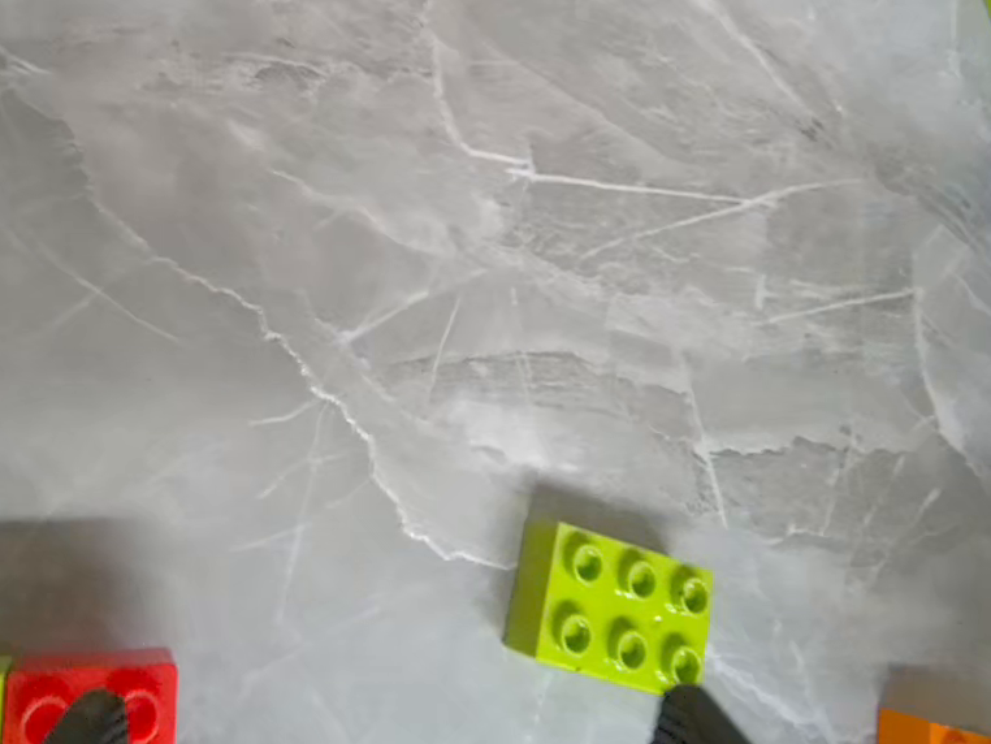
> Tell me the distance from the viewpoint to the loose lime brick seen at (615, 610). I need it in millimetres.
224 millimetres.
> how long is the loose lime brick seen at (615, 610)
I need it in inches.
2.1 inches.
